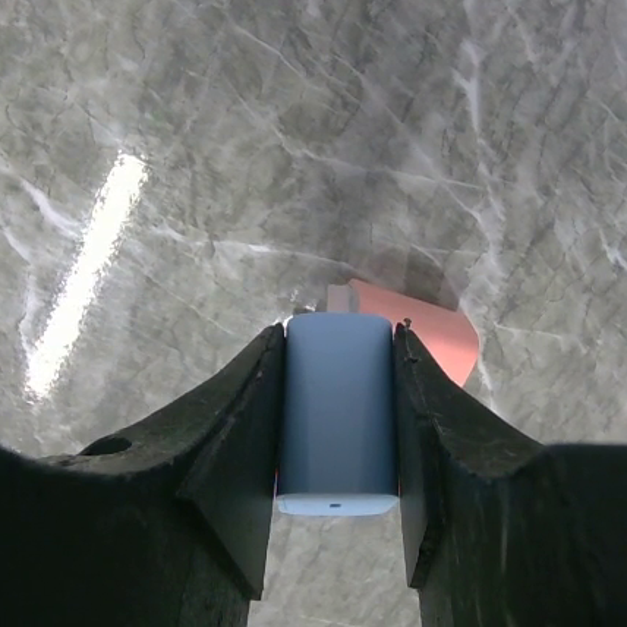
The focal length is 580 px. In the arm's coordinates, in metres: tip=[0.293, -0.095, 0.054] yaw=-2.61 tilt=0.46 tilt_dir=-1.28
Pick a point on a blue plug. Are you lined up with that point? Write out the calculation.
Blue plug: at (336, 415)
Going straight down, the gripper lands at: (339, 344)
Gap right in the picture ≈ -0.003 m
Gap up in the picture ≈ -0.002 m
Picture right, in the arm's axes = (cos(yaw), sin(yaw)) = (cos(-2.61), sin(-2.61)) = (-0.862, -0.507)
Picture up, in the arm's axes = (-sin(yaw), cos(yaw)) = (0.507, -0.862)
Move = gap right * picture right + gap up * picture up = -0.003 * (-0.862, -0.507) + (-0.002) * (0.507, -0.862) = (0.002, 0.003) m
Goal = tip + move = (0.293, -0.095) + (0.002, 0.003) = (0.295, -0.092) m
Distance to move = sqrt(0.002^2 + 0.003^2) = 0.004 m
Lined up (within 0.02 m)? 0.004 < 0.02, so yes
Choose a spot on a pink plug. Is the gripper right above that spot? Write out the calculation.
Pink plug: at (429, 323)
Going straight down, the gripper lands at: (339, 344)
Gap right in the picture ≈ 0.030 m
Gap up in the picture ≈ -0.013 m (as if seen from straight overhead; perspective puts the point's pixel above the landing spot)
Picture right, in the arm's axes = (cos(yaw), sin(yaw)) = (cos(-2.61), sin(-2.61)) = (-0.862, -0.507)
Picture up, in the arm's axes = (-sin(yaw), cos(yaw)) = (0.507, -0.862)
Move = gap right * picture right + gap up * picture up = 0.030 * (-0.862, -0.507) + (-0.013) * (0.507, -0.862) = (-0.032, -0.004) m
Goal = tip + move = (0.293, -0.095) + (-0.032, -0.004) = (0.261, -0.099) m
Distance to move = sqrt((-0.032)^2 + (-0.004)^2) = 0.032 m
Lined up (within 0.02 m)? 0.032 >= 0.02, so no
